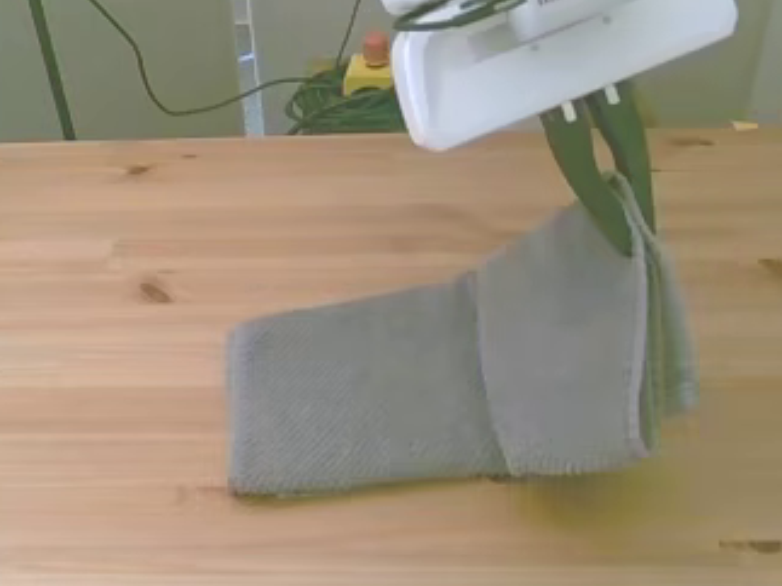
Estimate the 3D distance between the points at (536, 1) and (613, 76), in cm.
6.3
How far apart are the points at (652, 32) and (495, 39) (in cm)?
9.0
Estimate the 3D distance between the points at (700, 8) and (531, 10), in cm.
9.8
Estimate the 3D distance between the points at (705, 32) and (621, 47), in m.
0.051
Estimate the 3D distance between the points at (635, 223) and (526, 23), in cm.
13.4
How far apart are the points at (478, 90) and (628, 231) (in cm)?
12.2
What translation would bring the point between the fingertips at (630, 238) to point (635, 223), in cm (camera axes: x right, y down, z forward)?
0.1, -0.9, -0.7
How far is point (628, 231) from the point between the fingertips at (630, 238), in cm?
1.4
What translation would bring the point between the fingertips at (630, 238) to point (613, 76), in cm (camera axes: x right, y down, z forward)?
-1.5, -9.3, -1.9
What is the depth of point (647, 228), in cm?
55.7
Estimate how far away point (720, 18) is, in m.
0.546
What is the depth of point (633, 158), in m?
0.553
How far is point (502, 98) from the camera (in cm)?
53.4
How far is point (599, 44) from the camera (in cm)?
53.8
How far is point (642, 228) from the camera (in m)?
0.557
